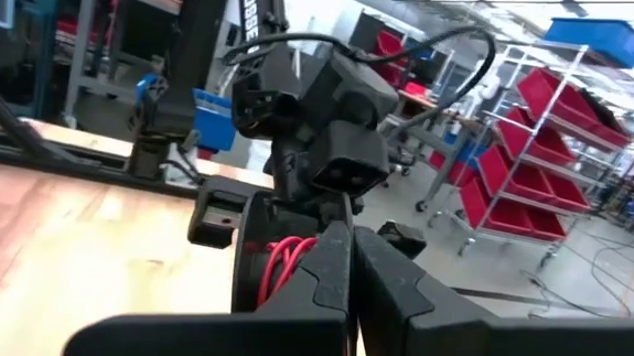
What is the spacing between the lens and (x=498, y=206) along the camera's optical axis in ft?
9.73

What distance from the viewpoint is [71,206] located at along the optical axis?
470 millimetres

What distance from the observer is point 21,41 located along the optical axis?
1976 mm

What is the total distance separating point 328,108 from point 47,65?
2305mm

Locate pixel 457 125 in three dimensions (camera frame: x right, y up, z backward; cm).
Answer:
(136.4, 51.6, -346.6)

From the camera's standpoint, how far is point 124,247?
0.44 meters

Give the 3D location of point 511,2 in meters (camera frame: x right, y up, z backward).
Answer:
(2.343, 2.117, -4.268)

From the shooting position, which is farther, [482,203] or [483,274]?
[482,203]

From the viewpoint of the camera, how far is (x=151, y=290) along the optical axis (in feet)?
1.30

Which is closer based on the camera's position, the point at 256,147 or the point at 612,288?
the point at 256,147

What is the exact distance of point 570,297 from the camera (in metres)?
2.92

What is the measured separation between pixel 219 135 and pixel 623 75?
306.5cm

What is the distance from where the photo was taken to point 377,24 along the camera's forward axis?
4231mm

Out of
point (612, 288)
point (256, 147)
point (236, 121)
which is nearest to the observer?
point (236, 121)

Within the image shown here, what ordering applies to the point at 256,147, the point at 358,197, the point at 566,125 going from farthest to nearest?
the point at 566,125 > the point at 256,147 > the point at 358,197

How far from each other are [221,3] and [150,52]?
296.1cm

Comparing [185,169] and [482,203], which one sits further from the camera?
[482,203]

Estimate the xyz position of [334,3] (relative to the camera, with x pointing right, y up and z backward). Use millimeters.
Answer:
(224, 2204, -4496)

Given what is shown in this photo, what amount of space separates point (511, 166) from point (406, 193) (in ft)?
3.79

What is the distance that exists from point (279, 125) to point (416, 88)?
4.00m

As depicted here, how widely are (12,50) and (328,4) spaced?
11.237 feet

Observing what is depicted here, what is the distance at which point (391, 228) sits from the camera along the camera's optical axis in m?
0.28

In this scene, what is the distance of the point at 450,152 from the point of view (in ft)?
10.87
